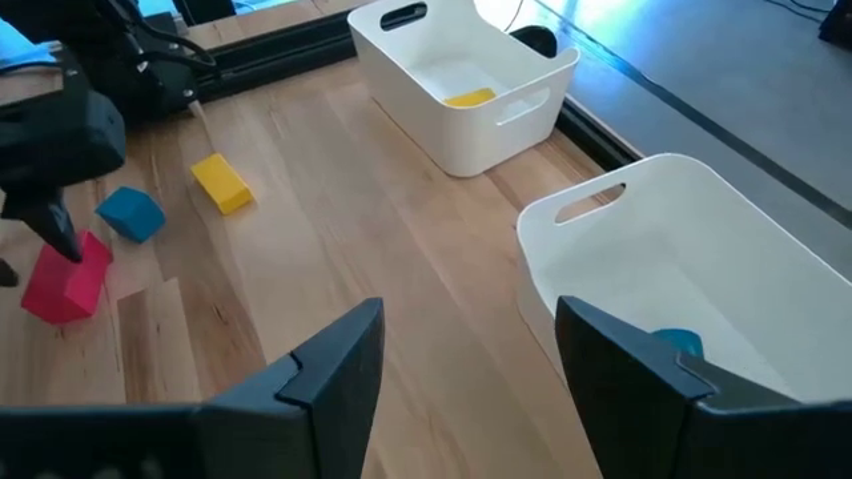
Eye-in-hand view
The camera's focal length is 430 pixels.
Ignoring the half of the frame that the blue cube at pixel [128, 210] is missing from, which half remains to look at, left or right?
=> left
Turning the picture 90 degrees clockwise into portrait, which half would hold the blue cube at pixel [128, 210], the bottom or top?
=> top
